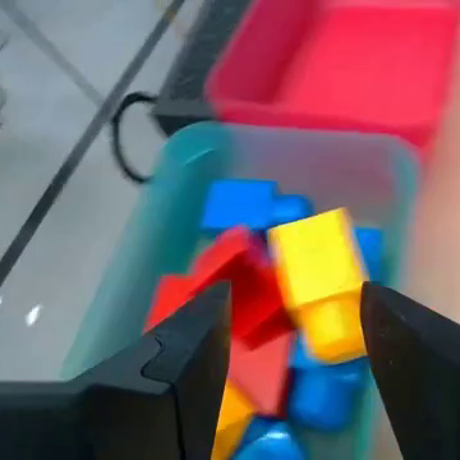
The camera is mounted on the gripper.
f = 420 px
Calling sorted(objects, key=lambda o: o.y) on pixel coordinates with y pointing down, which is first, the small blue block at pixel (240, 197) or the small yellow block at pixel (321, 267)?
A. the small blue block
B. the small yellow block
A. the small blue block
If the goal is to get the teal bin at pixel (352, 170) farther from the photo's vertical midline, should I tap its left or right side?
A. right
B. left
B. left
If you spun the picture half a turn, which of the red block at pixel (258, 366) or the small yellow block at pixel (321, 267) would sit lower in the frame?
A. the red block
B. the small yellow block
B. the small yellow block
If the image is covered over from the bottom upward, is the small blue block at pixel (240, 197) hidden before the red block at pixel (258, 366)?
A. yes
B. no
B. no
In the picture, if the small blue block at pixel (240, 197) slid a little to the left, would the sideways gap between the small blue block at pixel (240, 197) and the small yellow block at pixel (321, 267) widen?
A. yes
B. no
A. yes
